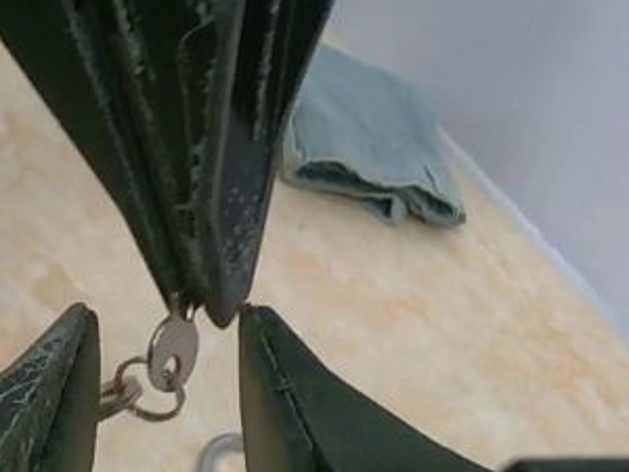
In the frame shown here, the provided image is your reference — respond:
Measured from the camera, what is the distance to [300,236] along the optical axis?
541 millimetres

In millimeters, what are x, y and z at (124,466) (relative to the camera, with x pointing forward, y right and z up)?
(335, -79, -96)

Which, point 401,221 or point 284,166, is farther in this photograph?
point 401,221

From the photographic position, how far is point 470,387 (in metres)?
0.520

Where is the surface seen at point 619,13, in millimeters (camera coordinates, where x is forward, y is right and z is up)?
(685, 239, 177)

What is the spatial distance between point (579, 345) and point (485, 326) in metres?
0.096

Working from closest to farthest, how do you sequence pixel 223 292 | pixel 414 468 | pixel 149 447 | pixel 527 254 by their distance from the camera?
pixel 414 468 < pixel 223 292 < pixel 149 447 < pixel 527 254

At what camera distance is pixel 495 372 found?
0.547 m

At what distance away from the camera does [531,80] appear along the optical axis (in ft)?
2.422

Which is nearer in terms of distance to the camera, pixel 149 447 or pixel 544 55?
pixel 149 447

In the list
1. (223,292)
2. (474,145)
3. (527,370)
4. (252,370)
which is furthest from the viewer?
(474,145)

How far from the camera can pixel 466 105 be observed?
782 mm

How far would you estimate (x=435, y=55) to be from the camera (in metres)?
0.801

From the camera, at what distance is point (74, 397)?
0.108 meters

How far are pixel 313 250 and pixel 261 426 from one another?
1.398 feet

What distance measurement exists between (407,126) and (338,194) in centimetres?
11.7

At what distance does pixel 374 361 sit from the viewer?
19.10 inches

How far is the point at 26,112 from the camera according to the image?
18.73 inches

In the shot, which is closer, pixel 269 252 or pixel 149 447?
pixel 149 447

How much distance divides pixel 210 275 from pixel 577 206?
2.017 feet

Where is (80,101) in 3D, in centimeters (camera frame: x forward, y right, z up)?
(13.5, -4.0, 2.3)

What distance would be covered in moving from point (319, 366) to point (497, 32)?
69.2 centimetres

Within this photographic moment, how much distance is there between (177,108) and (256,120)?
0.093ft
